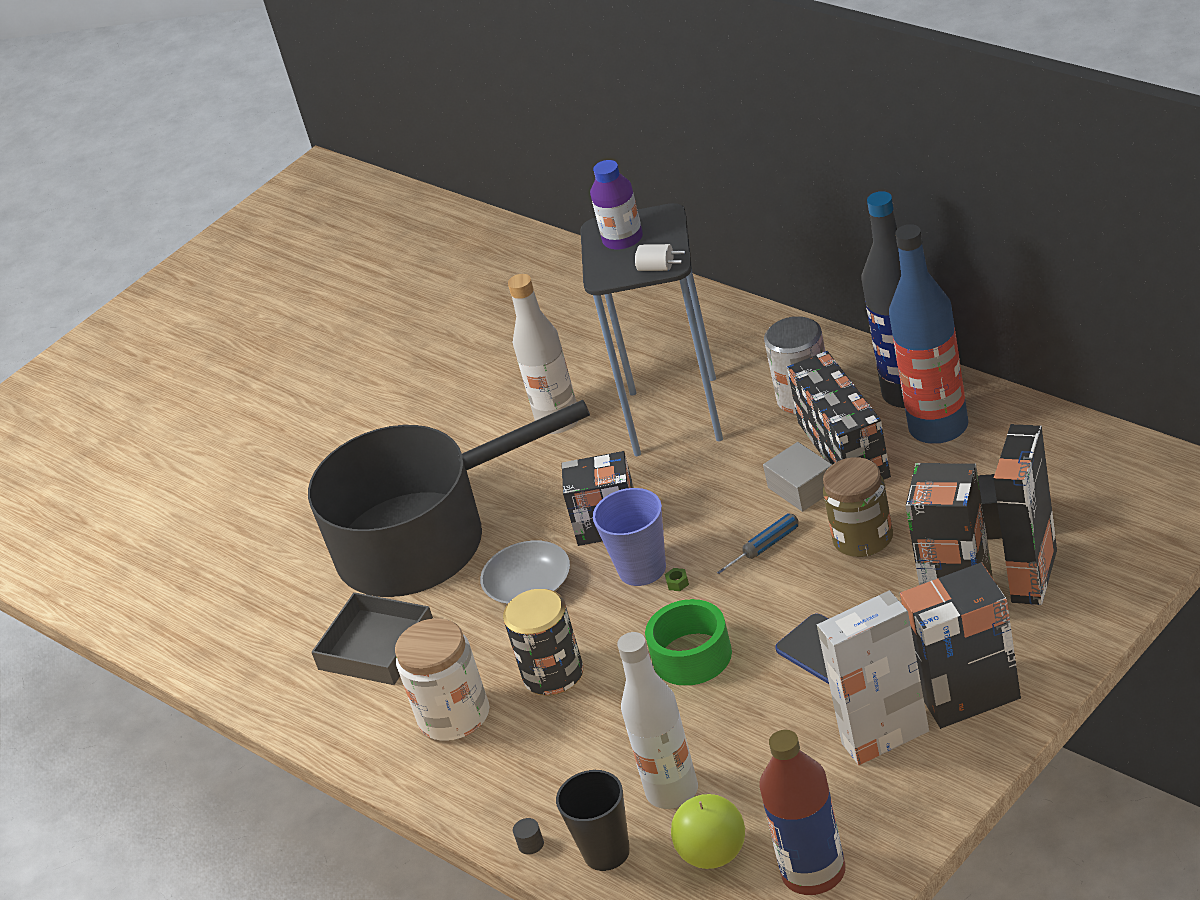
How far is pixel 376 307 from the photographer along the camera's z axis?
145.20 inches

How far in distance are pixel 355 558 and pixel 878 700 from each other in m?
0.731

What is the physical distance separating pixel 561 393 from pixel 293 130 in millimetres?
2277

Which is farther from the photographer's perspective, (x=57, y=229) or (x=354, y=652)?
(x=57, y=229)

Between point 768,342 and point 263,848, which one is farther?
point 263,848

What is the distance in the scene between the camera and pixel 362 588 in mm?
3210

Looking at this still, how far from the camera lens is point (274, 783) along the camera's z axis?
397.0 cm

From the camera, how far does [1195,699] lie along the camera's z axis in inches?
134.63

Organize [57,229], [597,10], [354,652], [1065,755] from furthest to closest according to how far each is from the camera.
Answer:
[57,229] > [1065,755] > [597,10] > [354,652]

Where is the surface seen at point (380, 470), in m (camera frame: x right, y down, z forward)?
(-0.283, 0.026, 3.312)

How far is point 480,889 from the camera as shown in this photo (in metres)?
3.717

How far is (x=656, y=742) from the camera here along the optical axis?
2768 mm

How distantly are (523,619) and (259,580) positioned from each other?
0.475 meters

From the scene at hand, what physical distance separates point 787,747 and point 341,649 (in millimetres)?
748

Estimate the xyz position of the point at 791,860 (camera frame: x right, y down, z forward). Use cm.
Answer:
(19.9, 42.8, 267.2)

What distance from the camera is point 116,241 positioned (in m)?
5.264

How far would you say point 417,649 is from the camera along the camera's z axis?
2.932 m
